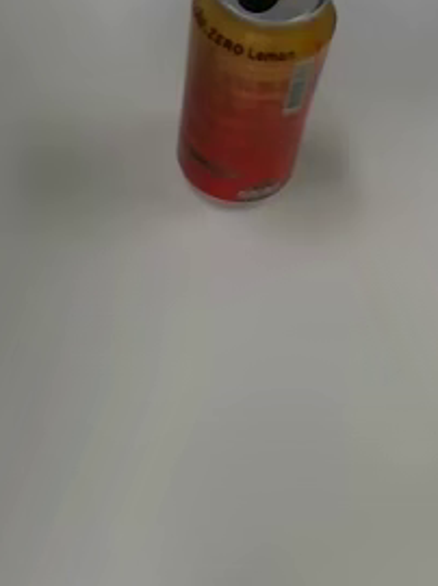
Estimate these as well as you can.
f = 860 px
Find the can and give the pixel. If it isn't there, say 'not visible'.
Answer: [252, 70]
